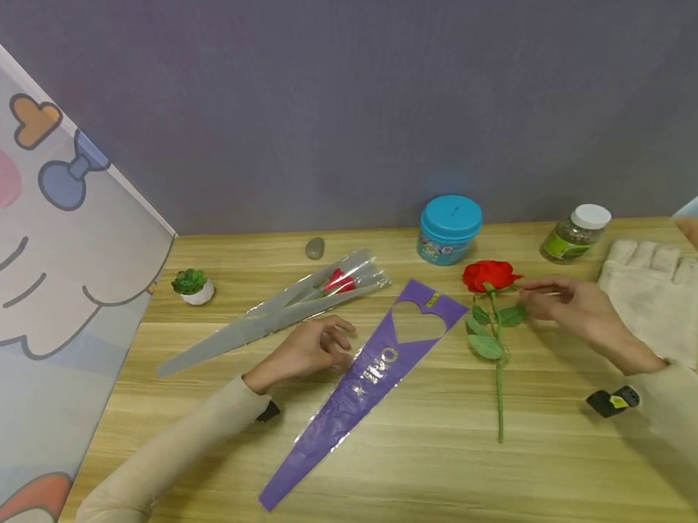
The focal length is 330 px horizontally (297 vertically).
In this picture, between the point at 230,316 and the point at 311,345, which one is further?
the point at 230,316

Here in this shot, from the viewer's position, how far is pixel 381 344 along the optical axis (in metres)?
0.551

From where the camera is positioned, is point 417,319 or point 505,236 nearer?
point 417,319

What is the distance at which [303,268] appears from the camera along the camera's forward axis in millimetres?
646

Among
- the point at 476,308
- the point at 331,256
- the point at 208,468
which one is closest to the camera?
the point at 208,468

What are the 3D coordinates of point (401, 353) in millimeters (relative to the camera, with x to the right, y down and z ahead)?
(82, 165, 542)

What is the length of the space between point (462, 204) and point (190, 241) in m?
0.574

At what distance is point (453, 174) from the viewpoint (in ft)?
1.764

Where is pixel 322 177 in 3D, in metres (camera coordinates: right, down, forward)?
(-0.045, -0.158, 0.553)

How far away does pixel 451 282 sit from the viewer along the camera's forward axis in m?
0.615

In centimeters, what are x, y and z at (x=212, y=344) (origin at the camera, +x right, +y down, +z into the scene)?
(-23.9, 16.2, 55.1)

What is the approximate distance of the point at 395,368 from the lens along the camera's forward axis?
0.528 metres

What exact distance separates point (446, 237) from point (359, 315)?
20.9cm

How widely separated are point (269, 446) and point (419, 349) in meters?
0.280

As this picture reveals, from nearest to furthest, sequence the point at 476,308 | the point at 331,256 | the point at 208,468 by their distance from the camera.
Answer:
the point at 208,468, the point at 476,308, the point at 331,256

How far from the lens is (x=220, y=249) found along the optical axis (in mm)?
703

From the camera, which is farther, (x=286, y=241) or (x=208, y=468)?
(x=286, y=241)

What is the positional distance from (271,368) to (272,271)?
0.888 feet

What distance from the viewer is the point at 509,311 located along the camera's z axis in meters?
0.571

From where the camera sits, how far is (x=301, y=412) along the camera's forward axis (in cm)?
49.8

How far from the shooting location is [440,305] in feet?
1.930

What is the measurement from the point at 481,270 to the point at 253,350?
41.2 centimetres

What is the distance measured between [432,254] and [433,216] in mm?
85
